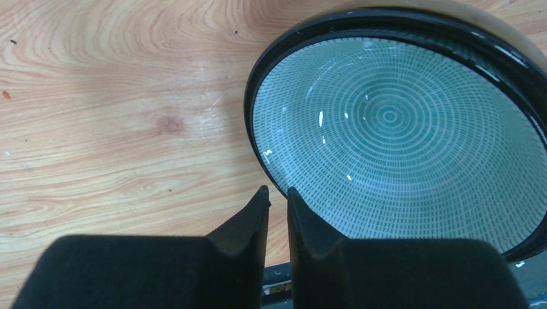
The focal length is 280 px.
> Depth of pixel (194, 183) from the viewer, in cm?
Maybe 17.7 cm.
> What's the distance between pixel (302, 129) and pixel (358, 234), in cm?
roughly 6.1 cm
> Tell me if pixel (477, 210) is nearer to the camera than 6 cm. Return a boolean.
false
